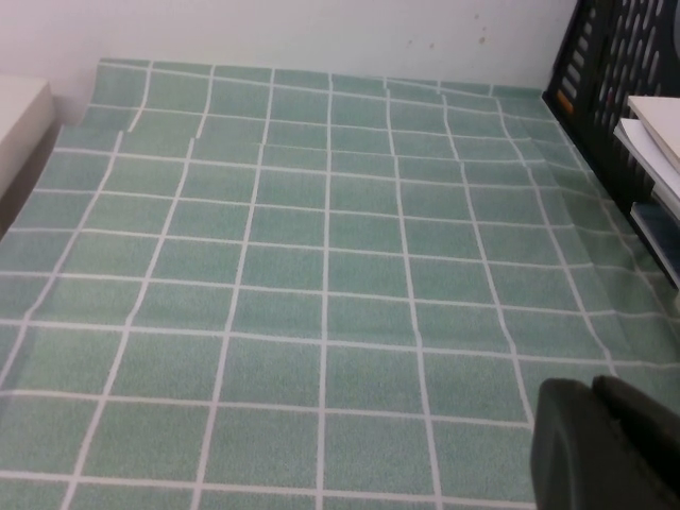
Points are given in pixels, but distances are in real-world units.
<question>Any idea how far the spot at pixel <474, 103> is from the spot at pixel <166, 152>?</question>
<answer>26.8 cm</answer>
<question>Any idea how far the spot at pixel <147, 54> is from the spot at pixel <98, 322>?</question>
<answer>29.9 cm</answer>
<question>Any idea how far the spot at pixel <584, 441> is from the spot at pixel <405, 168>?</question>
<answer>38.5 cm</answer>
<question>Which sits further from the lens, the spot at pixel <584, 441> or the spot at pixel <487, 50>?</question>
<answer>the spot at pixel <487, 50></answer>
